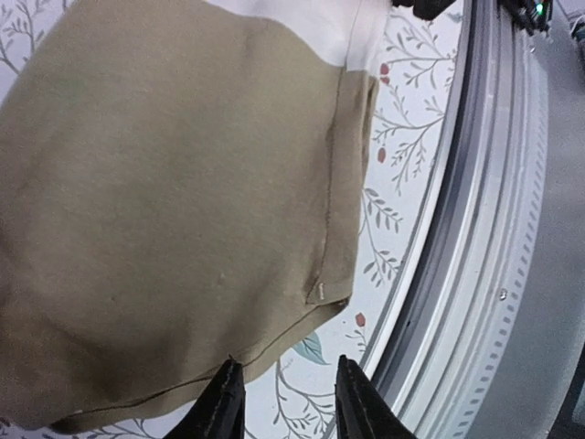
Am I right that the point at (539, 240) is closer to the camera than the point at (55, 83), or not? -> No.
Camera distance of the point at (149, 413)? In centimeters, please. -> 11.0 centimeters.
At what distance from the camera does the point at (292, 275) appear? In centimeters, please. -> 12.8 centimeters.
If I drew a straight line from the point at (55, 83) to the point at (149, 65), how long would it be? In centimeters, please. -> 4.2 centimeters.
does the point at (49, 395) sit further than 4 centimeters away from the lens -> Yes.
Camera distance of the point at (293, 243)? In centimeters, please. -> 12.9 centimeters.
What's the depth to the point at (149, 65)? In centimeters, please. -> 11.0 centimeters.
